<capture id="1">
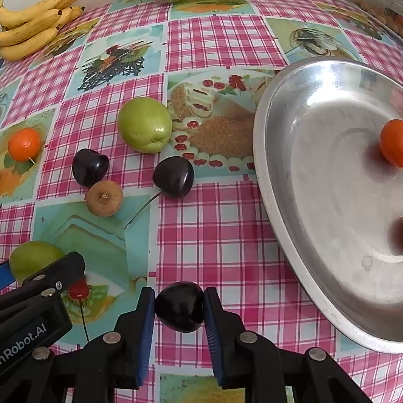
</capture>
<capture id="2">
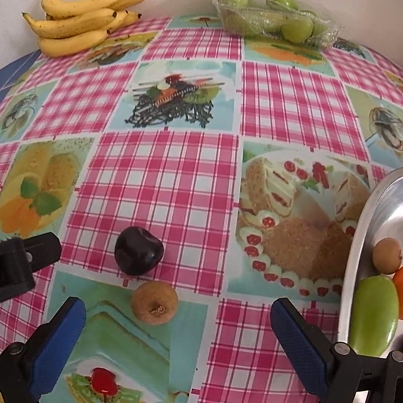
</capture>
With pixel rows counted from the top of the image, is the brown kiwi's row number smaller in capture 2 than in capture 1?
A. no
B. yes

A. no

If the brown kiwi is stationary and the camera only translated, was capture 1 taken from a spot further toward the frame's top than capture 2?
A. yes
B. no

B. no

